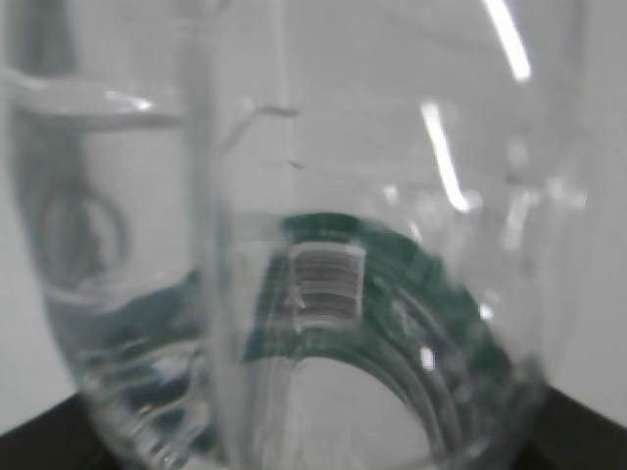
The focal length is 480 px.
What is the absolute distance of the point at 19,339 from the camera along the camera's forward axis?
317 mm

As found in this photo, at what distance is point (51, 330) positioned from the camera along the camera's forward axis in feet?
1.109

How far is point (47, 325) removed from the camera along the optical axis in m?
0.337

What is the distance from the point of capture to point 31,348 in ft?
1.068

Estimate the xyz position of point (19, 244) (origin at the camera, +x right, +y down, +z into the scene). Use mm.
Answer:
(-193, 18, 315)

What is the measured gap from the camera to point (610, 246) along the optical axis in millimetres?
242

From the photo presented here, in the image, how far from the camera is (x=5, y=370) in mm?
306

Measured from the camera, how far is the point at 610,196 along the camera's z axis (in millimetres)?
244

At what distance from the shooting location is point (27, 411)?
31.7cm

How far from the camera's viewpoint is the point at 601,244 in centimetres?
24.4

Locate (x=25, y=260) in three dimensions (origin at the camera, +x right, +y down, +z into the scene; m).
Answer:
(-0.191, 0.029, 0.320)
